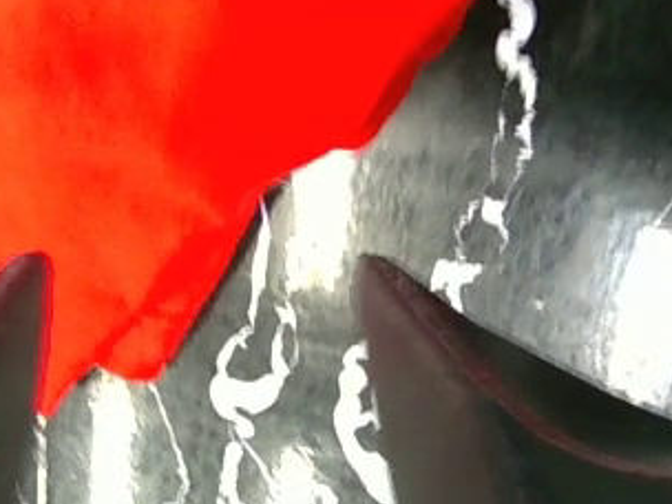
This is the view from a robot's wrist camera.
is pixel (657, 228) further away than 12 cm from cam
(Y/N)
Y
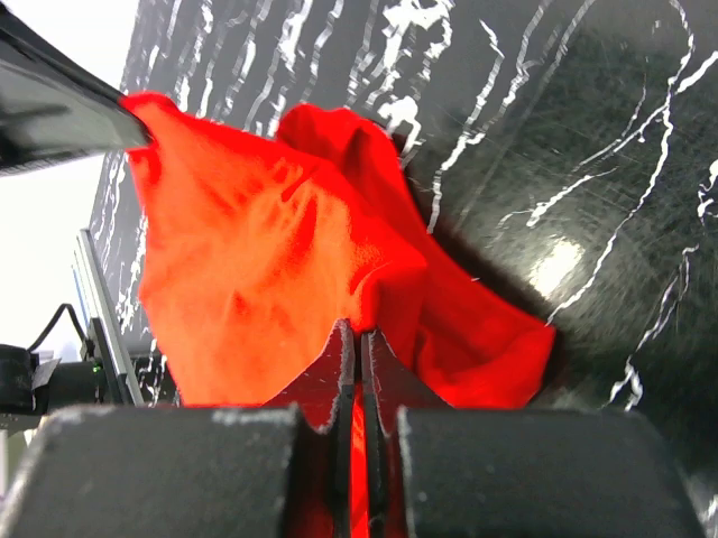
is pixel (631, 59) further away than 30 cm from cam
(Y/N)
N
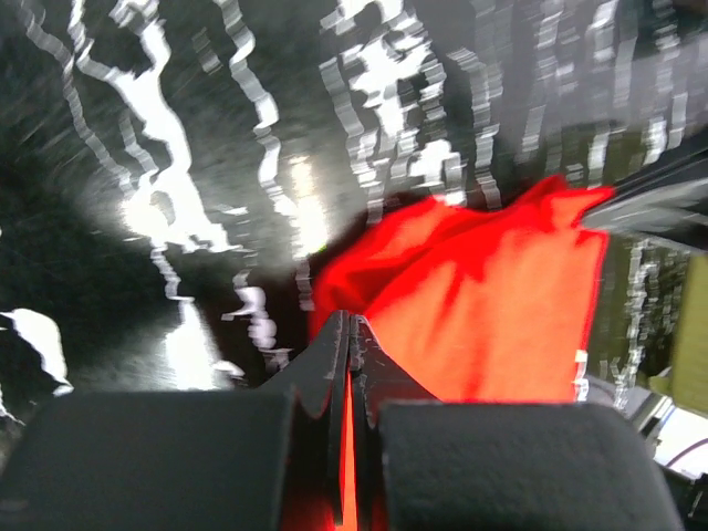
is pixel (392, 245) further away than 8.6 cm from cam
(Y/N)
Y
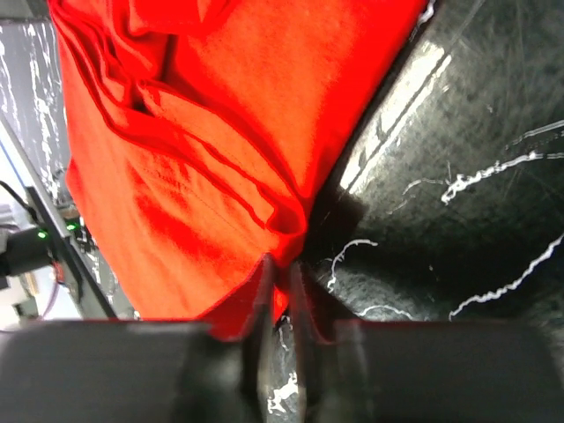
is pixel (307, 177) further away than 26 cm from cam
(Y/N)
N
